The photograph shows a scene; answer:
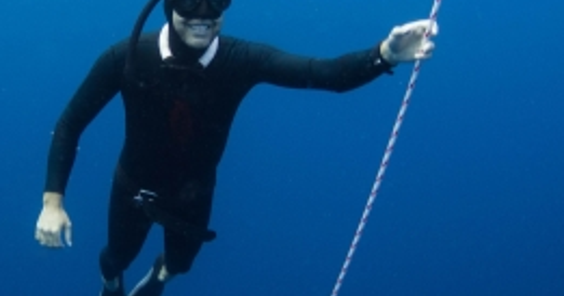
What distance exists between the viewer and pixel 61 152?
105 inches

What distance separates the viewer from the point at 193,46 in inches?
97.4

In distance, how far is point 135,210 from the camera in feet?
10.8

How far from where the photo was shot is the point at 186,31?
241 cm

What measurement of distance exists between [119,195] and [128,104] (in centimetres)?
69

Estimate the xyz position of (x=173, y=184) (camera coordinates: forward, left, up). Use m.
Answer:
(3.08, 0.60, -0.19)

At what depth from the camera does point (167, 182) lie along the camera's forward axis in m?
3.07

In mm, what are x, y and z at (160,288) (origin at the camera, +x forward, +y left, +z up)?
(4234, 915, -1023)

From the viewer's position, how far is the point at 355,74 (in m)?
2.31

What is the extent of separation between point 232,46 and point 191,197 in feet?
3.07

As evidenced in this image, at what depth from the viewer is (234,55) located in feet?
8.62

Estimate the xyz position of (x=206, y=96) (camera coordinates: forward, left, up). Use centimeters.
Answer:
(270, 37, 24)

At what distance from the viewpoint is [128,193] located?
3190 millimetres

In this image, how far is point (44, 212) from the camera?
2.59m

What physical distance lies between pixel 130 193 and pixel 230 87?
932mm
